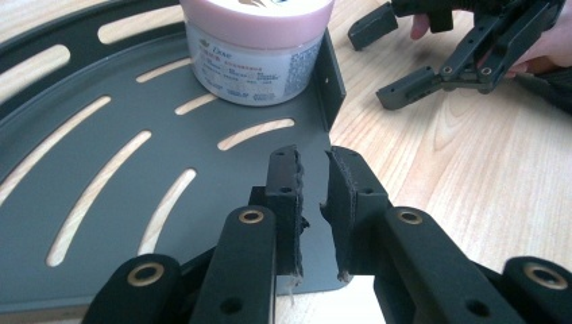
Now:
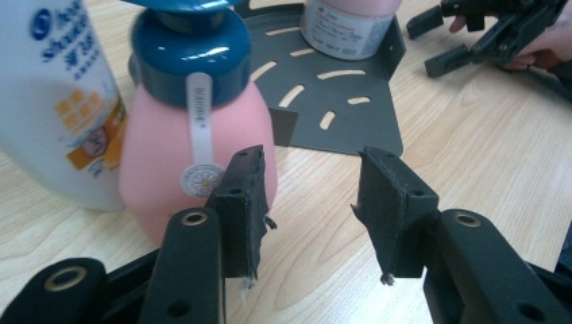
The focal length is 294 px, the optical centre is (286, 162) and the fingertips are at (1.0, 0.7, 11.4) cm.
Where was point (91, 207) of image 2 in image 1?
out of view
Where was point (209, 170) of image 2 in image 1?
out of view
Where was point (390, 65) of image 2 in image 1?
[329, 106]
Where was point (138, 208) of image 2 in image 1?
out of view
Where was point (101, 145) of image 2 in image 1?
out of view
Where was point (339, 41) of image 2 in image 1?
[244, 85]
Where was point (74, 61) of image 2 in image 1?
out of view
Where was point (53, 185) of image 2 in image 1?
out of view
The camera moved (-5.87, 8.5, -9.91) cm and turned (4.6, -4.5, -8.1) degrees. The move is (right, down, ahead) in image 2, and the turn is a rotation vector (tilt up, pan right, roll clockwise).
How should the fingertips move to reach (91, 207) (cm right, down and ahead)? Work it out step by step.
Same point in image 1: out of view, so can't triangulate
Estimated depth ≈ 16.4 cm
Right of the camera = (x - centre x) · depth / focal length = (91 - 286) · 16.4 / 294 = -10.9 cm
Down from the camera = (y - centre y) · depth / focal length = (207 - 162) · 16.4 / 294 = 2.5 cm
Offset = (right, down, depth) - fingertips = (-10.9, 2.5, 16.4) - (1.0, 0.7, 11.4) = (-11.9, 1.8, 5.0) cm
Between the fingers? no
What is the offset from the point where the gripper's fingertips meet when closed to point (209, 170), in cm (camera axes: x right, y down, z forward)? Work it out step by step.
Same point in image 1: out of view, so can't triangulate
Estimated depth ≈ 9.3 cm
Right of the camera = (x - centre x) · depth / focal length = (209 - 286) · 9.3 / 294 = -2.4 cm
Down from the camera = (y - centre y) · depth / focal length = (170 - 162) · 9.3 / 294 = 0.3 cm
Offset = (right, down, depth) - fingertips = (-2.4, 0.3, 9.3) - (1.0, 0.7, 11.4) = (-3.4, -0.4, -2.1) cm
Between the fingers? maybe
